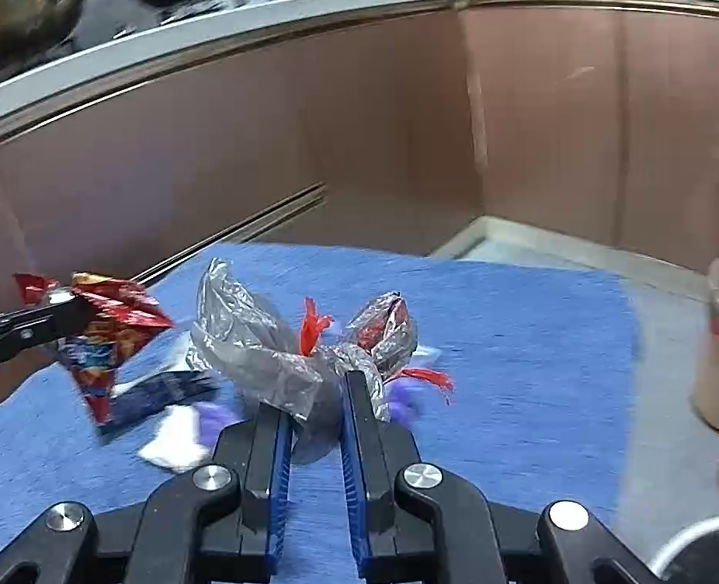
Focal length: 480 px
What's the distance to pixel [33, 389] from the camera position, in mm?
468 millimetres.

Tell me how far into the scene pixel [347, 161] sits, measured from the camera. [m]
1.01 metres.

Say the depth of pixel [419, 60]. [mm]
1071 millimetres.

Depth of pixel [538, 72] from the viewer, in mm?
1080 millimetres.

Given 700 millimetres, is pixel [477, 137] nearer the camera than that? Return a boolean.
False

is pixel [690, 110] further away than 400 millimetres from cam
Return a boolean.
True

